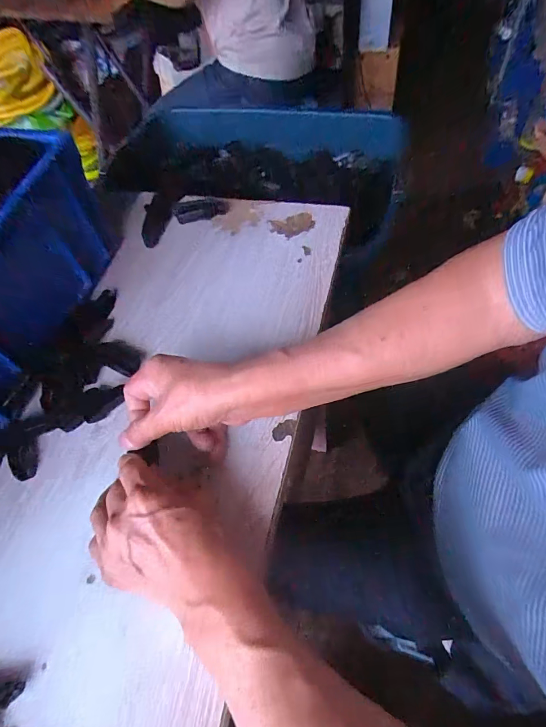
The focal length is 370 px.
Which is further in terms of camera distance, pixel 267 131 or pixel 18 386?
pixel 267 131

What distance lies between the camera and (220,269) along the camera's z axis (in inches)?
20.50

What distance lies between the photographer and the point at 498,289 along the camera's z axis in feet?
0.888

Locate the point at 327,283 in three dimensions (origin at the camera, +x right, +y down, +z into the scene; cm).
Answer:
(6.8, -8.9, 46.2)

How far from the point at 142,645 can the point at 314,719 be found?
0.520 feet

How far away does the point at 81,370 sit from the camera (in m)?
0.424

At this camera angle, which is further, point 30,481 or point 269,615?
point 30,481

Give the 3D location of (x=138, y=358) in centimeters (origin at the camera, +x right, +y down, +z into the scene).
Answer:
(-14.7, 0.1, 43.4)

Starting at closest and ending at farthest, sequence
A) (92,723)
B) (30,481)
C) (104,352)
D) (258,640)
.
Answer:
1. (258,640)
2. (92,723)
3. (30,481)
4. (104,352)

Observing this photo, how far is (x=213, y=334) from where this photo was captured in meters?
0.452

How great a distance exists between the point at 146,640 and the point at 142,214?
0.520 meters

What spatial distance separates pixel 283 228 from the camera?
537 millimetres

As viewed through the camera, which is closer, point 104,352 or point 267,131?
point 104,352

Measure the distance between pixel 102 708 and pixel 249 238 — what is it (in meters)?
0.520

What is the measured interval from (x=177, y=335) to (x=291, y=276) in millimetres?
156

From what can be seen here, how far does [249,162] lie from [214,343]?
0.601m

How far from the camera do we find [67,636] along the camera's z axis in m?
0.273

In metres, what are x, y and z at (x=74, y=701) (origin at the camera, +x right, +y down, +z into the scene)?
(-0.147, 0.252, 0.246)

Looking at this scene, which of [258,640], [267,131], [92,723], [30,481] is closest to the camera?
[258,640]

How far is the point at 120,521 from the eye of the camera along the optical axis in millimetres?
250

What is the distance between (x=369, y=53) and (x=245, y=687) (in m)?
1.821

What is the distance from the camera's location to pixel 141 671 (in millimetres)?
255

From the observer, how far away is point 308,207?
55.1 cm
